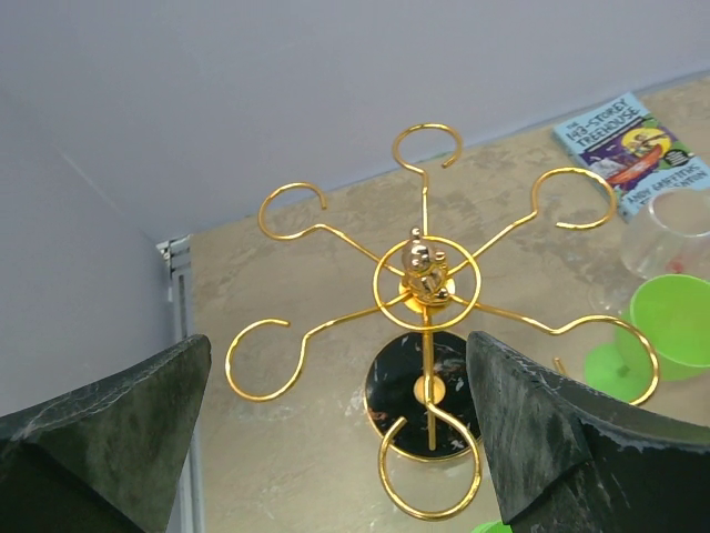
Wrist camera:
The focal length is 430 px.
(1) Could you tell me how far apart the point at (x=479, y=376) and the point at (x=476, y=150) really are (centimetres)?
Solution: 63.2 centimeters.
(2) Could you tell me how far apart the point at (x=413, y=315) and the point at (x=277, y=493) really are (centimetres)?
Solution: 26.9 centimeters.
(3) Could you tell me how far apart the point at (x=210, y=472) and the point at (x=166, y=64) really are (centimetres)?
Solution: 48.3 centimeters.
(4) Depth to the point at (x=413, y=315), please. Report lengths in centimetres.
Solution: 57.5 centimeters.
